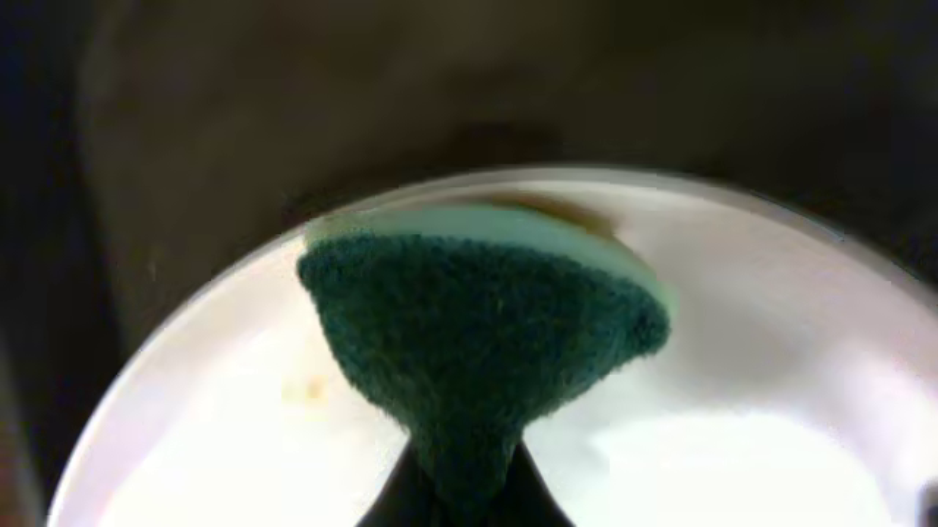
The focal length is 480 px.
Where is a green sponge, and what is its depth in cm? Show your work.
Location: (487, 306)
Edge pixels: (377, 213), (560, 405)
Size in pixels = √((560 − 377)² + (405 − 213)²) = 265 px
Real size ≈ 4.0 cm
Depth = focal length × real size ÷ size in pixels = 480 × 4.0 ÷ 265 = 7.2 cm
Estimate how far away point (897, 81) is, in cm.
8.9
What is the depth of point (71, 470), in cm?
9.4
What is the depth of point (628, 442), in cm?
9.9
